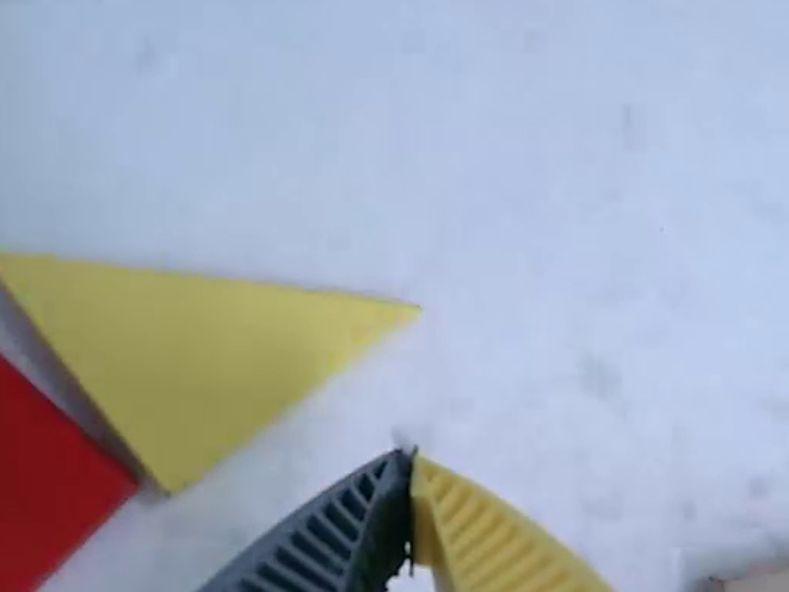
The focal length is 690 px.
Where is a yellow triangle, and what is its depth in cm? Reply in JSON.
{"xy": [191, 361], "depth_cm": 15.5}
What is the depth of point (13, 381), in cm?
14.9
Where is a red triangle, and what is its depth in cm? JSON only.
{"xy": [37, 487], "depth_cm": 14.6}
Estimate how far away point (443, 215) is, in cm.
18.1
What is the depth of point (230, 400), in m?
0.155
